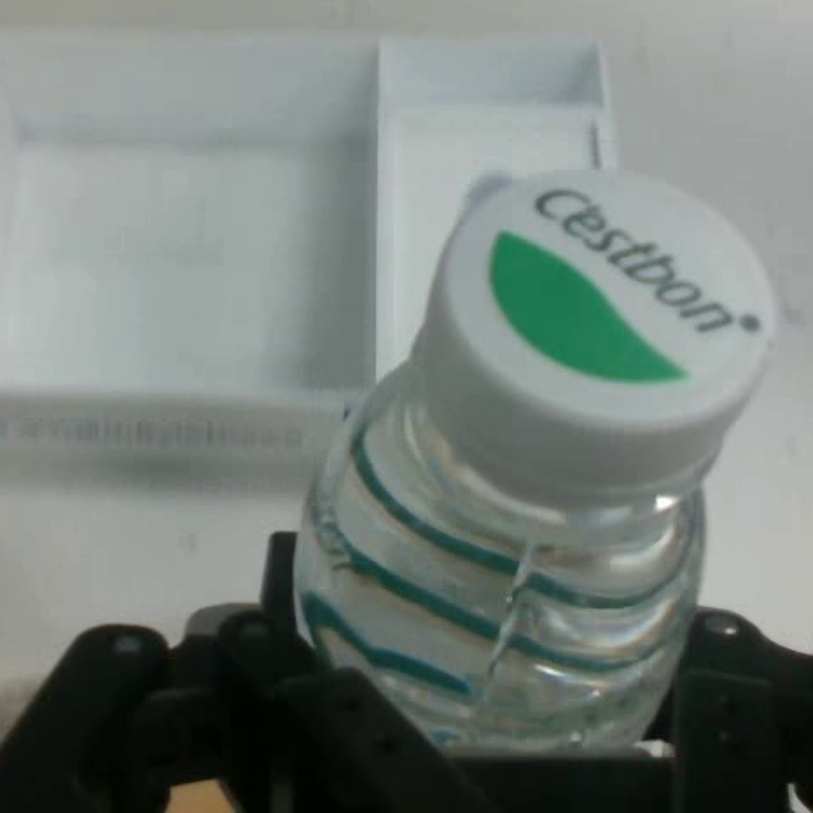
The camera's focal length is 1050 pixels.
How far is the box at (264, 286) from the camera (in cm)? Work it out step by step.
Physical span ≈ 20.6 cm
Opposite edges: (259, 468), (273, 34)
Apparent span = √((273 − 259)² + (468 − 34)²) = 434 px
Depth = focal length × physical span / apparent span = 1050 × 20.6 / 434 = 49.8 cm
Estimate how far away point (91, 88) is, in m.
0.54
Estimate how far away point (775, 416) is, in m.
0.50
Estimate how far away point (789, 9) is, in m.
0.59
